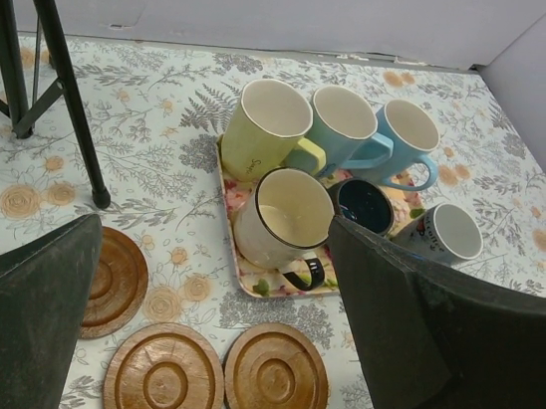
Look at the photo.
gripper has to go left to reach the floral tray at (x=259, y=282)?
no

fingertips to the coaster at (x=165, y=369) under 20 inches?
yes

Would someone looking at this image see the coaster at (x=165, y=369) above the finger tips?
no

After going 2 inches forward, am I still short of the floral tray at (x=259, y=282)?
yes

